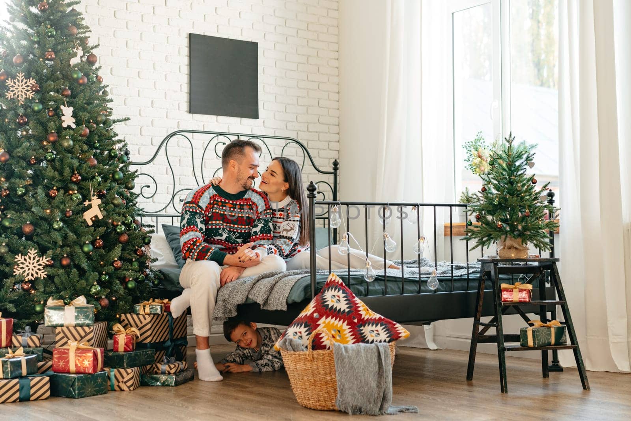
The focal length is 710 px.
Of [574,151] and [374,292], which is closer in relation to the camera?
[374,292]

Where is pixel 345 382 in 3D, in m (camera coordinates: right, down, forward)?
(0.10, 0.59, 2.44)

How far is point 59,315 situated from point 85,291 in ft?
0.71

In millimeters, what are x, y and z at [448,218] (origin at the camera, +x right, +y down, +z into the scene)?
(827, 51, 4426)

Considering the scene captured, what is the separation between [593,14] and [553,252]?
1.16 metres

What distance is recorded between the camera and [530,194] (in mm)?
3045

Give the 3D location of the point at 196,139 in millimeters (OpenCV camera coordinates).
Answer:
(-780, -467, 4672)

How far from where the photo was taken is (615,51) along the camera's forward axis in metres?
3.40

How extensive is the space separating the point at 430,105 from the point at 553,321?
1858 mm

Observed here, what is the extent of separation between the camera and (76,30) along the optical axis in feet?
11.1

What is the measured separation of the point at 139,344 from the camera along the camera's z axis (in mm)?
3180

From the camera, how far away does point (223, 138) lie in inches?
189

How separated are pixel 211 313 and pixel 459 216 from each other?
6.21 feet

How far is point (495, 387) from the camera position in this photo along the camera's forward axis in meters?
2.96

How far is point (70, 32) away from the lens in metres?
3.36

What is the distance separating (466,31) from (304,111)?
4.21ft

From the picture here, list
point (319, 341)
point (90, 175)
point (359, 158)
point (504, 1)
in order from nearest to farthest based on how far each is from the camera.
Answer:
point (319, 341), point (90, 175), point (504, 1), point (359, 158)

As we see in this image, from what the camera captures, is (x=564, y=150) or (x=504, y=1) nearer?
(x=564, y=150)

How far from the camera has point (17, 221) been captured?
3064mm

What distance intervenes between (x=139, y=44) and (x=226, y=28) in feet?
2.09

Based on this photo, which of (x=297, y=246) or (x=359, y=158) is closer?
(x=297, y=246)

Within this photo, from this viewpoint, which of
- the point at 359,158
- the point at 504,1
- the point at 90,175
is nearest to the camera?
the point at 90,175

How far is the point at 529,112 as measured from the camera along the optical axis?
4.12 m
